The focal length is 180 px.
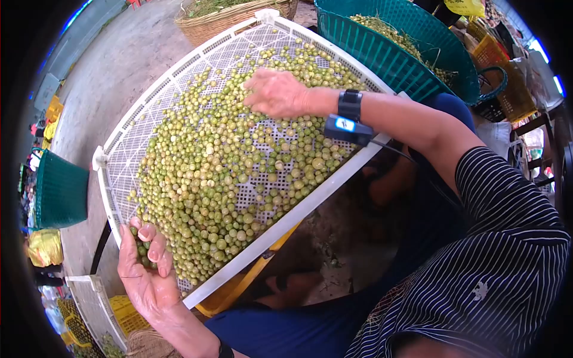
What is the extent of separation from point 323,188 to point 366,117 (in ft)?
0.465

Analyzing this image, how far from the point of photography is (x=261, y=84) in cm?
28.5

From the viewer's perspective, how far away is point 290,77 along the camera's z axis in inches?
11.39

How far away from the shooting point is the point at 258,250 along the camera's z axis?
303 mm

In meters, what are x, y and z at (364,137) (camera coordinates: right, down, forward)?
(0.098, -0.076, 0.249)

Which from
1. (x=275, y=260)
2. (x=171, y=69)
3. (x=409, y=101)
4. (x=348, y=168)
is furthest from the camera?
(x=275, y=260)

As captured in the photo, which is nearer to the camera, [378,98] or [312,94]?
[378,98]

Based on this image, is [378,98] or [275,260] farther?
[275,260]

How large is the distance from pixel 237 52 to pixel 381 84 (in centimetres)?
41.7

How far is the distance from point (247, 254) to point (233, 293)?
0.131m

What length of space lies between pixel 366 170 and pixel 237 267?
54.8 cm

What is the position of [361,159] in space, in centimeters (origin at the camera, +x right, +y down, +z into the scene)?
(11.7, -5.6, 32.1)

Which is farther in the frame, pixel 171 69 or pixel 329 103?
pixel 171 69

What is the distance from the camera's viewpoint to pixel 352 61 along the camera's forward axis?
37.1 cm

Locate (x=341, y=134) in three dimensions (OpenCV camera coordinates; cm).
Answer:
(6.4, -7.9, 25.2)

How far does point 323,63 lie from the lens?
0.405m

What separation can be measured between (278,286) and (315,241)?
210 mm

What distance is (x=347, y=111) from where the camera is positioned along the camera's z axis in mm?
259

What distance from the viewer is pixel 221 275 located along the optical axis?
29.6cm

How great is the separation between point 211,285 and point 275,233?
0.166m

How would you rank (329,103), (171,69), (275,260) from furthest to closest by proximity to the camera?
(275,260)
(171,69)
(329,103)

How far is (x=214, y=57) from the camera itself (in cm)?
41.4

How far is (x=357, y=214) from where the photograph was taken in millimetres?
654
